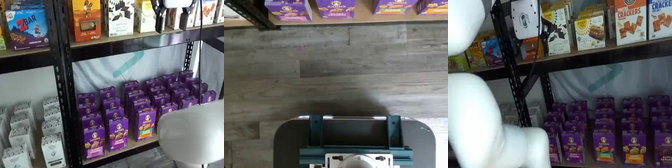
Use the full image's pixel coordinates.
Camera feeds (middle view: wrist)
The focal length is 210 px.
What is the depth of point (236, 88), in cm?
100.0
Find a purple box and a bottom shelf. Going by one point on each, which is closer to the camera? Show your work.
Purple box: at (288, 10), depth ≈ 77.4 cm
Bottom shelf: at (363, 15), depth ≈ 91.8 cm
Depths: 77.4 < 91.8
Closer to the camera: purple box
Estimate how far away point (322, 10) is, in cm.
82.5
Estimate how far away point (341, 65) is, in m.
0.99
